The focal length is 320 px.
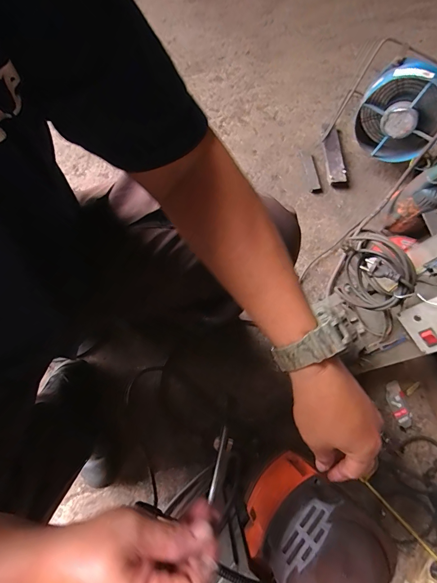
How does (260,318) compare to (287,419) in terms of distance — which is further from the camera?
(287,419)

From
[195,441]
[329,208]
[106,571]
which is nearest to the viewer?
[106,571]

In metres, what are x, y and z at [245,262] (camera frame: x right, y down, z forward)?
(0.025, -0.027, 0.296)

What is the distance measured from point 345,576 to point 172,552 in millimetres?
173

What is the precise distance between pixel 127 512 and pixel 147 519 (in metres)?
0.017

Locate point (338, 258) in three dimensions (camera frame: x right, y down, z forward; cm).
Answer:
(32.3, -8.9, 86.8)

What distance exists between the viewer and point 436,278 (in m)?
0.559

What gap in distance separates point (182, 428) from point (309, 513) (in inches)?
19.16

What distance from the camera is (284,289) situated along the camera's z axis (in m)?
0.295

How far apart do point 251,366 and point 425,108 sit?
0.807m

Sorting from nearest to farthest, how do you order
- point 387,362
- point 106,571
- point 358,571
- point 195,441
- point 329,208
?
1. point 106,571
2. point 358,571
3. point 387,362
4. point 195,441
5. point 329,208

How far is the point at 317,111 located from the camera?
3.130 ft

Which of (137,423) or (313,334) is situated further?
(137,423)

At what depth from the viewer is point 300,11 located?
3.171 feet

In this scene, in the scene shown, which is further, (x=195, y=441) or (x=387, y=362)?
(x=195, y=441)

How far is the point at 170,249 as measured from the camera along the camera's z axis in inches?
15.77

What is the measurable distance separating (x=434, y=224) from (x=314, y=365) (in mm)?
516

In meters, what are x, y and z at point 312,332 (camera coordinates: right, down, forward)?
(0.085, 0.037, 0.291)

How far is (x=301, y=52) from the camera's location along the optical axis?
0.965 meters

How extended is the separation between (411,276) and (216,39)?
2.966ft

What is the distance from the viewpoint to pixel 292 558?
0.312 meters

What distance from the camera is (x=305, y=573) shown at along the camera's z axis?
0.301 metres

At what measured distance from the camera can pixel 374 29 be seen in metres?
0.993
